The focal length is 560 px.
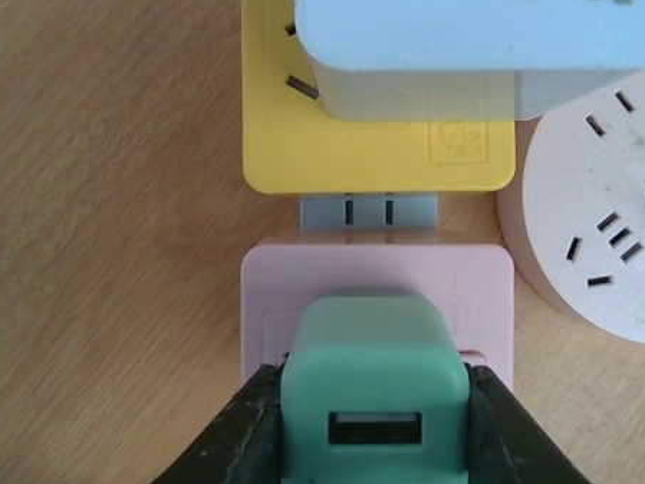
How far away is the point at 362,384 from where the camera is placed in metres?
0.076

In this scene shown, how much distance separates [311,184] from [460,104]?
38 mm

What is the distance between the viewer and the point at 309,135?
0.118m

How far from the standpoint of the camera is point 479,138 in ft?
0.382

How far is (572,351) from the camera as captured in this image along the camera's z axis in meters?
0.206

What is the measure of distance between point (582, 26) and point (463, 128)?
50 millimetres

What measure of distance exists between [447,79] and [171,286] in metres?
0.157

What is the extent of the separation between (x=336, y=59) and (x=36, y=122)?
174 millimetres

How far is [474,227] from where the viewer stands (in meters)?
0.204

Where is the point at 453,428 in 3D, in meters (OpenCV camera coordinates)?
(0.018, 0.025, 0.076)

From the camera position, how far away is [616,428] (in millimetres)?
208

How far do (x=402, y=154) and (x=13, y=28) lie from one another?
0.539 ft

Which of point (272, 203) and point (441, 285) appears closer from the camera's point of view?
point (441, 285)

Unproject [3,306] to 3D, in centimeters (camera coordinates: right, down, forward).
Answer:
(-11.3, 2.3, 21.2)

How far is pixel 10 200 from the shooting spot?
209mm

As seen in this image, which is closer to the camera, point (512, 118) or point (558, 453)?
point (558, 453)

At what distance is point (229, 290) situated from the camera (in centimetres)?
20.8

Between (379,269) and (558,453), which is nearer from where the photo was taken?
(558,453)

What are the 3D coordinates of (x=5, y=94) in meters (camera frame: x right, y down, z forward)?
(-0.113, -0.053, 0.206)

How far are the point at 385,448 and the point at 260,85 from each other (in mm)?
76

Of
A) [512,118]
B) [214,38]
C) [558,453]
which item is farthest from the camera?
[214,38]

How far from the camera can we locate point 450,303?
4.69 inches

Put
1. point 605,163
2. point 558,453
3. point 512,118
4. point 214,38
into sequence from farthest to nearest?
point 214,38
point 605,163
point 512,118
point 558,453
